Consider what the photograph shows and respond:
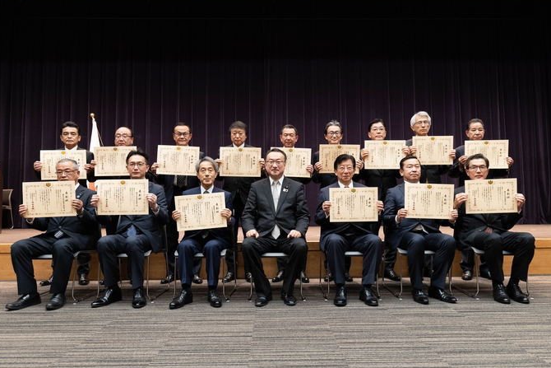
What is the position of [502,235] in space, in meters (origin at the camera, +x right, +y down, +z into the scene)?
(2.10, 0.47, 3.90)

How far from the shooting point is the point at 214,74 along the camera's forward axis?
8.32 meters

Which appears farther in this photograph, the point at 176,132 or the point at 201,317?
the point at 176,132

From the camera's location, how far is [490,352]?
8.02ft

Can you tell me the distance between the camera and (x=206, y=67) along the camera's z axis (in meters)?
8.31

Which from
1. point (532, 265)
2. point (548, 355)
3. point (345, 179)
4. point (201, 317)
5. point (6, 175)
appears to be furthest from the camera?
point (6, 175)

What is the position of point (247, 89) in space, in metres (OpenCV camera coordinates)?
(-0.54, -1.86, 8.33)

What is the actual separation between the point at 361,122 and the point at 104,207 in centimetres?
585

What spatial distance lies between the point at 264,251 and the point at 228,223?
1.37 ft

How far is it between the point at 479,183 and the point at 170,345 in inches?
114

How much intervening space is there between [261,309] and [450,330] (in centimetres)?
145

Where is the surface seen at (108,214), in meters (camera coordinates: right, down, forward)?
(-1.46, 0.27, 3.71)

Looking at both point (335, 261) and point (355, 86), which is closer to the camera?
point (335, 261)

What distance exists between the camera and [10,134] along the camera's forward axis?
26.9ft

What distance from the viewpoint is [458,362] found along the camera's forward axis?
90.4 inches

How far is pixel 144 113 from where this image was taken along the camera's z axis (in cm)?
835

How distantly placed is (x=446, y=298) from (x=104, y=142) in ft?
22.8

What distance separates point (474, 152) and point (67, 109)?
7.38 meters

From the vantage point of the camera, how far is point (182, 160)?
169 inches

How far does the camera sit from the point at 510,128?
848 cm

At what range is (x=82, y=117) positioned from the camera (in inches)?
326

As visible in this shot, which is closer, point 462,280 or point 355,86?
point 462,280

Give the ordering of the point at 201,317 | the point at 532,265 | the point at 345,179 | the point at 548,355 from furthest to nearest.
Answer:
1. the point at 532,265
2. the point at 345,179
3. the point at 201,317
4. the point at 548,355
